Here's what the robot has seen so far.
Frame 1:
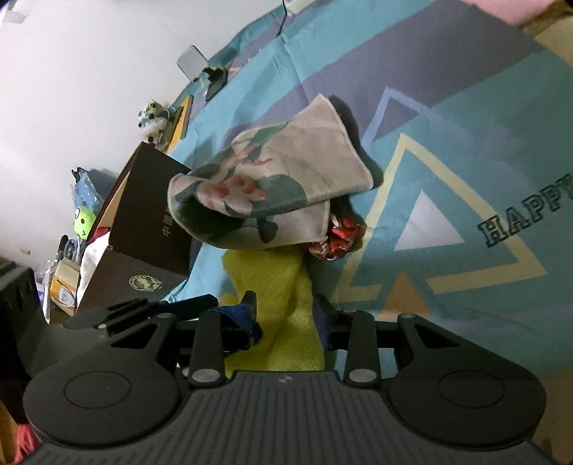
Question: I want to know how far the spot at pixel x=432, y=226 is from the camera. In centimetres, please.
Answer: 14.7

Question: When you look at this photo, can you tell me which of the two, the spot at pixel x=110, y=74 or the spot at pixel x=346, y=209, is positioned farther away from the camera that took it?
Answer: spot at pixel x=110, y=74

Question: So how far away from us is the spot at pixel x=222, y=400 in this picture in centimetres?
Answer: 4.8

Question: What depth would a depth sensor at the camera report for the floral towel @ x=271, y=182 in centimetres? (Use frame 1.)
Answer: 18.5

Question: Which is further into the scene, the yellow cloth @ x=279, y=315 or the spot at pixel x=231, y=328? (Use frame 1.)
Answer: yellow cloth @ x=279, y=315

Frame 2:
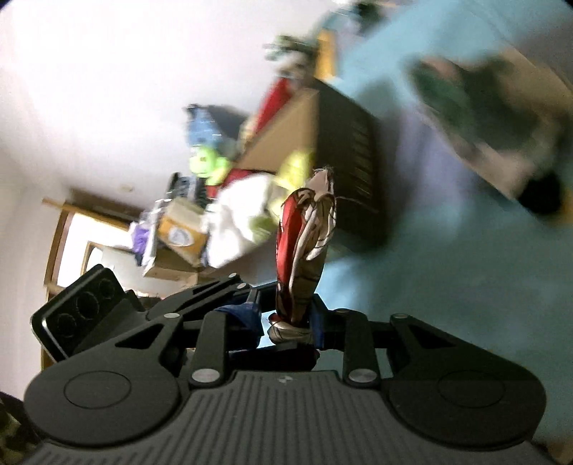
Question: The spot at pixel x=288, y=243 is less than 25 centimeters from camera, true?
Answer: Yes.

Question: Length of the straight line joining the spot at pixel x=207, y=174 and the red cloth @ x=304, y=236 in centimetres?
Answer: 82.0

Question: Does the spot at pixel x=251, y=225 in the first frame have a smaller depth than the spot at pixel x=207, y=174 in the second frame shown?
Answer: Yes.

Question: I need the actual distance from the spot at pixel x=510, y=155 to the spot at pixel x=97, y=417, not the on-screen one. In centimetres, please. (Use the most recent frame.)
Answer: 26.5

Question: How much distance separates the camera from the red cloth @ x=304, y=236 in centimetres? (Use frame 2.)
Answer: 9.9

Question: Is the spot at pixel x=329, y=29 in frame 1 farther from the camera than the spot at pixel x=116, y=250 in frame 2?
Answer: No.

